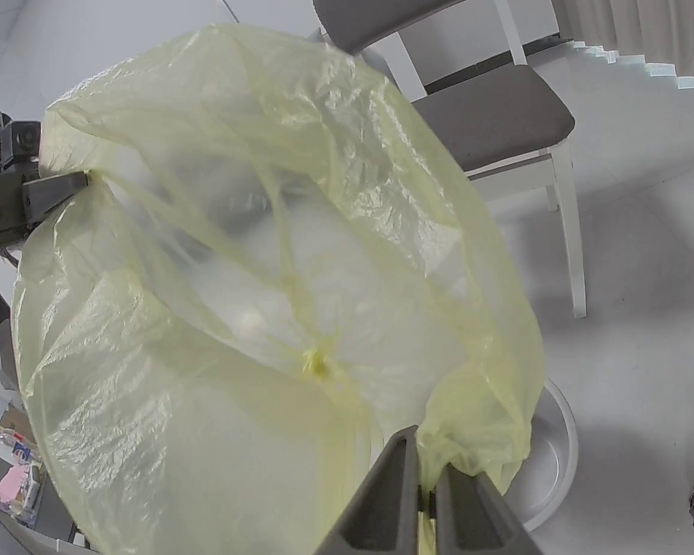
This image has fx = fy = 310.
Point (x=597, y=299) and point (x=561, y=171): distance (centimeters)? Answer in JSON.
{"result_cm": 36.7}
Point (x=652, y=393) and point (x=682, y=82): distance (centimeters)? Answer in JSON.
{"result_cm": 143.4}
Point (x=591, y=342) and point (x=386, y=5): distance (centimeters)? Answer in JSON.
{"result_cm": 79.5}
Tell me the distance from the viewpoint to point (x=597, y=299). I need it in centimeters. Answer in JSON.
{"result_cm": 52.0}
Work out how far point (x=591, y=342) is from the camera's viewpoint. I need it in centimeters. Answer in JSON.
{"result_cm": 48.0}
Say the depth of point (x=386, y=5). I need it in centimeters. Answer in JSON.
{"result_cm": 49.8}
